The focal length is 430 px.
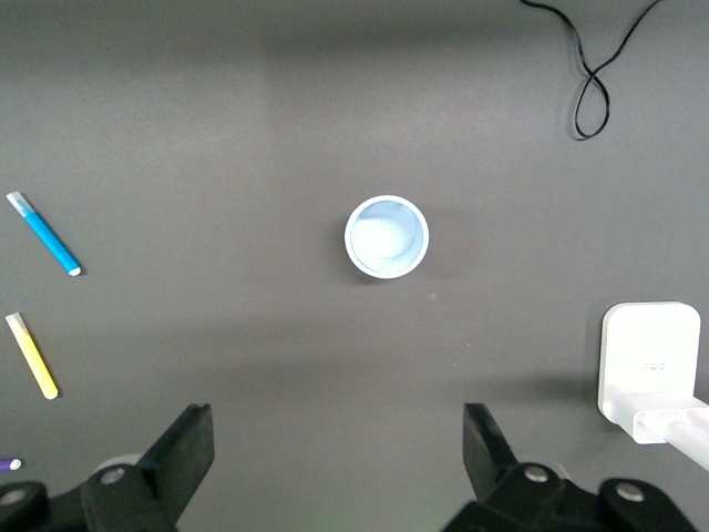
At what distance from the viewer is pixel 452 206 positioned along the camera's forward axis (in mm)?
552

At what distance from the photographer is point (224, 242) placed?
57.3 centimetres

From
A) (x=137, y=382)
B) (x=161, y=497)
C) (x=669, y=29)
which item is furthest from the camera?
(x=137, y=382)

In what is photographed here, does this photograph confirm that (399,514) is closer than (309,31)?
No

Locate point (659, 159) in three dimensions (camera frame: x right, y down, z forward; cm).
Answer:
(37.7, -13.5, 52.9)

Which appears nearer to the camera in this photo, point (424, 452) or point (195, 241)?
point (195, 241)

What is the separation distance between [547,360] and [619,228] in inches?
7.73

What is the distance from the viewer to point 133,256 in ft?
1.911

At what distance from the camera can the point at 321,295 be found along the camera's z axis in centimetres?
58.0

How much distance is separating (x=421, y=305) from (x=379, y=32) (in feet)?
1.137

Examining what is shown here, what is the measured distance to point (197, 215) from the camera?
0.568 m

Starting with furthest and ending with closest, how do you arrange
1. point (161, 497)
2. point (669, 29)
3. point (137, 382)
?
point (137, 382)
point (669, 29)
point (161, 497)

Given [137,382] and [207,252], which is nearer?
[207,252]

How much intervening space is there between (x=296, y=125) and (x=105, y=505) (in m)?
0.506

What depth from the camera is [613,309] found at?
560 mm

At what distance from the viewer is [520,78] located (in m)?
0.520

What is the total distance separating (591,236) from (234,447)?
57.5cm

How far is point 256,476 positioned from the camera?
634mm

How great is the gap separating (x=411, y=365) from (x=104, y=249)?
1.477ft

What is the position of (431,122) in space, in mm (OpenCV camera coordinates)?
(92, -181, 534)

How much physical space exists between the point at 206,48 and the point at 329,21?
15.7 centimetres

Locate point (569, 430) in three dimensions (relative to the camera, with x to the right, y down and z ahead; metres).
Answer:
(0.299, 0.229, 0.599)

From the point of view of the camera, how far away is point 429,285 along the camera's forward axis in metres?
0.571
